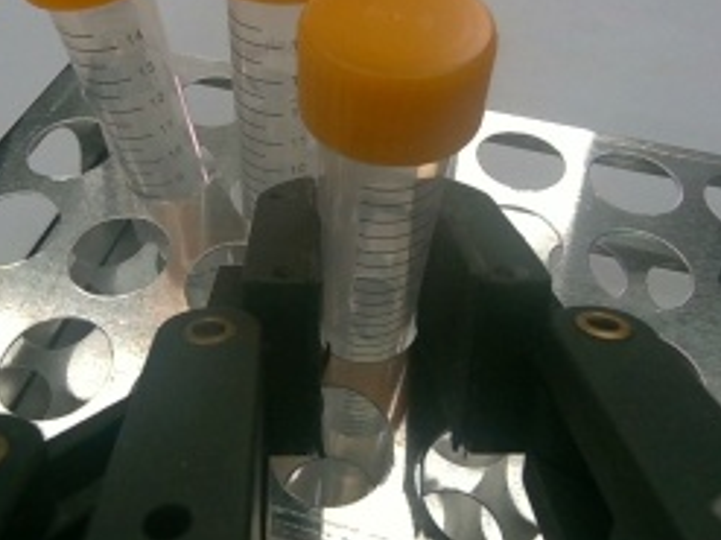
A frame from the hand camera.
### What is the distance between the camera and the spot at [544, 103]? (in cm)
The depth is 26.2 cm.

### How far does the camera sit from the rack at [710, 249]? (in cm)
Approximately 12.4 cm.

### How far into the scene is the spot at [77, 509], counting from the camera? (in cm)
It's roughly 6.4 cm from the lens.

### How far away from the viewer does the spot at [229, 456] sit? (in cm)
Somewhere near 5.5 cm.

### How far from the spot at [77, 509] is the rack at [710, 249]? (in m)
About 0.116 m apart.

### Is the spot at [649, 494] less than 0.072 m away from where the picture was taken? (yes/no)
Yes.

